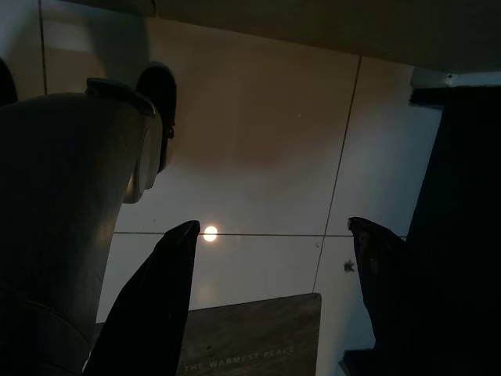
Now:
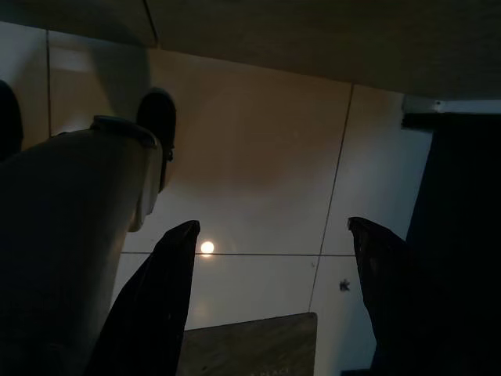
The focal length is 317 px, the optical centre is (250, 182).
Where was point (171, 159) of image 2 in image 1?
[171, 136]
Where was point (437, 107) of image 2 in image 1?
[448, 81]
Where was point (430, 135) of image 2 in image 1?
[439, 112]
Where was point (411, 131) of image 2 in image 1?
[419, 108]
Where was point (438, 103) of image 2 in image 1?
[450, 76]
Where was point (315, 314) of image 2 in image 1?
[319, 295]
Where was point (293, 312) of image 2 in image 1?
[297, 293]
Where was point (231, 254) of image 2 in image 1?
[235, 234]
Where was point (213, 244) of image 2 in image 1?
[216, 227]
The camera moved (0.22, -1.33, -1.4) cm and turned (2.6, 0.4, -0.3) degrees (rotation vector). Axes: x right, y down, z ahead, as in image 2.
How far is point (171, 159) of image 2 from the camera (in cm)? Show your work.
Same point in image 1: (171, 136)
Lens distortion: small
Corrected for the turn = (171, 136) rotated by (-2.6, -0.4, 0.3) degrees = (169, 150)
Shift in y = 150 - 159 = -9 px, too small to triangulate
Estimated depth ≈ 57.7 cm
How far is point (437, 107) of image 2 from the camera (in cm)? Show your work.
Same point in image 1: (448, 81)
Lens distortion: small
Corrected for the turn = (448, 81) rotated by (-2.6, -0.4, 0.3) degrees = (443, 98)
Shift in y = 98 - 107 = -9 px, too small to triangulate
Estimated depth ≈ 60.0 cm
